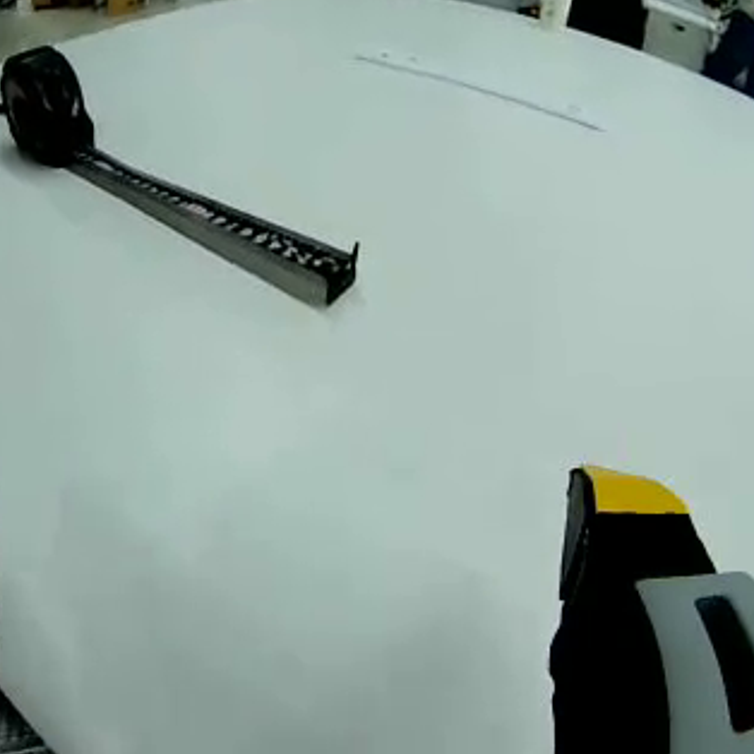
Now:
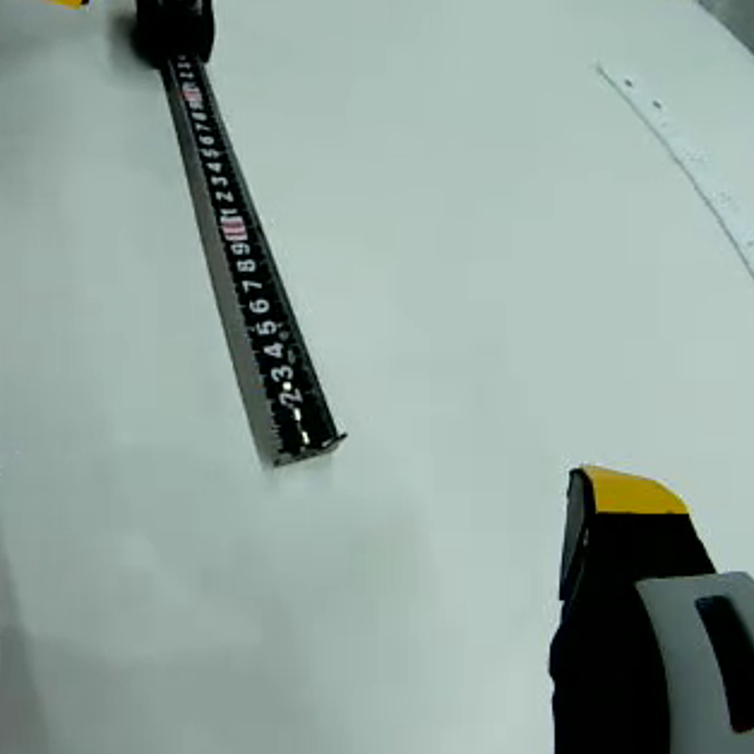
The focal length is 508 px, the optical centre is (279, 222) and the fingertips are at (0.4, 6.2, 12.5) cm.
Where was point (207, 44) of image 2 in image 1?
[89, 138]
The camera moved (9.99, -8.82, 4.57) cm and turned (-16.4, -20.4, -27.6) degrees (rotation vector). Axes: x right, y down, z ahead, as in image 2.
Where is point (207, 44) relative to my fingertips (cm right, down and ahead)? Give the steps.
Same point in image 1: (89, 138)
Lens distortion: small
Without the rotation = (89, 138) rotated by (16.4, 20.4, 27.6) degrees = (362, -53)
Parallax in x = 362 - 207 = 155 px
Pixels from centre = 362 - 279 = 83 px
Depth = (focal length × move right - pixels from centre × move ahead) / parallax = (508 × 9.99 - 83 × 4.57) / 155 = (5074.92 - 379.31) / 155 = 4695.61 / 155 = 30.3 cm
Right of the camera ≈ -4.5 cm
Down from the camera ≈ -11.2 cm
Offset = (right, down, depth) - fingertips = (-4.5, -11.2, 30.3) - (0.4, 6.2, 12.5) = (-4.9, -17.4, 17.8) cm
Between the fingers? no
